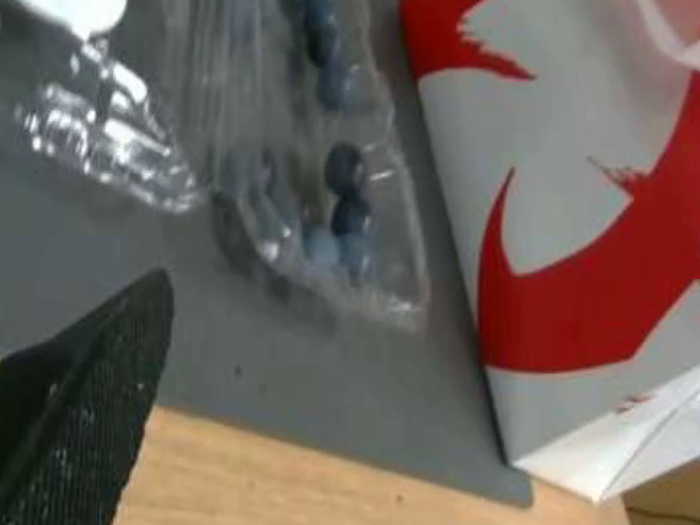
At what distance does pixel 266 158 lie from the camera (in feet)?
0.80

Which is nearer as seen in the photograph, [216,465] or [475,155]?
[216,465]

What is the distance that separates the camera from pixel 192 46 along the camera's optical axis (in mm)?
227

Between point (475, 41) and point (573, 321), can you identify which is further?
point (475, 41)

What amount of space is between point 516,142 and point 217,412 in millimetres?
277

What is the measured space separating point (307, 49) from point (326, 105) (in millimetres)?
25

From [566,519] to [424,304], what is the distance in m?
0.20

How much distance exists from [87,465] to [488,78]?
14.97 inches

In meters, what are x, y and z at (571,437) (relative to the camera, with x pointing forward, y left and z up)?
(0.357, -0.124, -0.073)

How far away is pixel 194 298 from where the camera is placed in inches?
7.30

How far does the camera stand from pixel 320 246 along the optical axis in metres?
0.25

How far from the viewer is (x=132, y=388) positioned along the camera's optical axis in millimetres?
101

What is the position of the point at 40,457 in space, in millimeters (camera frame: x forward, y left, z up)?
(76, 36, -17)

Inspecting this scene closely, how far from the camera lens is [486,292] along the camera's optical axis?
40.0 centimetres

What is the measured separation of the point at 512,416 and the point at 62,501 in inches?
12.61

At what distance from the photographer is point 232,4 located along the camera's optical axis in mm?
260

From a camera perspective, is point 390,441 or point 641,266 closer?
point 390,441

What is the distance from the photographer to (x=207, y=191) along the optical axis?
20.6cm

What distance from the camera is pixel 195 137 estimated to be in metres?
0.21

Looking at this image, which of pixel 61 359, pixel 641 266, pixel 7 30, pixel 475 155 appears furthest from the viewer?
pixel 475 155

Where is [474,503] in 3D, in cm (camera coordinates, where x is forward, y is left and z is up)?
(31.1, -6.0, -8.7)

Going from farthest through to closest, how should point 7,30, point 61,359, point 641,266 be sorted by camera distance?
point 641,266
point 7,30
point 61,359

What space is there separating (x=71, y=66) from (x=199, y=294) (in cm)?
5.8
